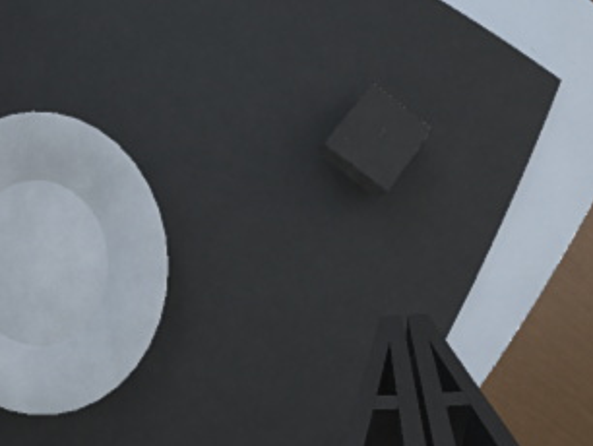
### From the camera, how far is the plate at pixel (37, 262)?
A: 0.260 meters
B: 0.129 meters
A

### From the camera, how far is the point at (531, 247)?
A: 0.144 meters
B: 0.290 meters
B

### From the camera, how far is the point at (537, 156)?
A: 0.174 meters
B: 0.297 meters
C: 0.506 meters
B

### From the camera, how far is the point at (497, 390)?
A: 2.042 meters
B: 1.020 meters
B

